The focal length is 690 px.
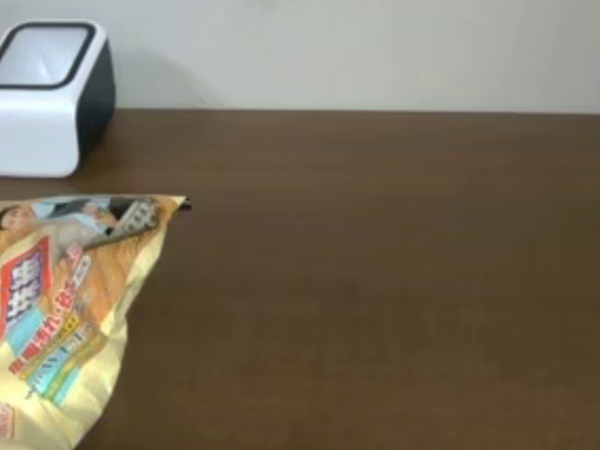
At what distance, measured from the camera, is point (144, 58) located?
2.038ft

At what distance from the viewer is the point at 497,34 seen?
581mm

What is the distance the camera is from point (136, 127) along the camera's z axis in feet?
1.997

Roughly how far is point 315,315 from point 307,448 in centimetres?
9.0

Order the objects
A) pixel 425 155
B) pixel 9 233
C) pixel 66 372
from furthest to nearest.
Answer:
pixel 425 155 > pixel 9 233 > pixel 66 372

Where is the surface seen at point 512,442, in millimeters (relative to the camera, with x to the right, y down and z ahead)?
(94, 96, 307)

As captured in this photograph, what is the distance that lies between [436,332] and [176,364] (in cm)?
13.7

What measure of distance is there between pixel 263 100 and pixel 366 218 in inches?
8.40

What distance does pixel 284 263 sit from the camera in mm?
428

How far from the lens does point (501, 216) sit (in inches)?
18.46

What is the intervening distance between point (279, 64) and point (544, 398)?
15.27 inches

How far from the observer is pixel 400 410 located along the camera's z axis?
0.324 m

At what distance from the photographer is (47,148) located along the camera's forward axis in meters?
0.512

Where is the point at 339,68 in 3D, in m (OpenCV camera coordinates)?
(0.035, -0.141, 0.610)

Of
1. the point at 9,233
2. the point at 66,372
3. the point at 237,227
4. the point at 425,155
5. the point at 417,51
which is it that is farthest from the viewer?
the point at 417,51

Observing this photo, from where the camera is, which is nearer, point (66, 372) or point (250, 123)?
point (66, 372)

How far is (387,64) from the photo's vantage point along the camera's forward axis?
23.77 inches

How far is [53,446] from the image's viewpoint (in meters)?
0.278

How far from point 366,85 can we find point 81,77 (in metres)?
0.247

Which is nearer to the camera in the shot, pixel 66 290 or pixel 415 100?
pixel 66 290

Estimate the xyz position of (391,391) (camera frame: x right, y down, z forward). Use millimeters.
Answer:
(45, 80, 335)

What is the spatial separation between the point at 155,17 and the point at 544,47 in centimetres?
34.1
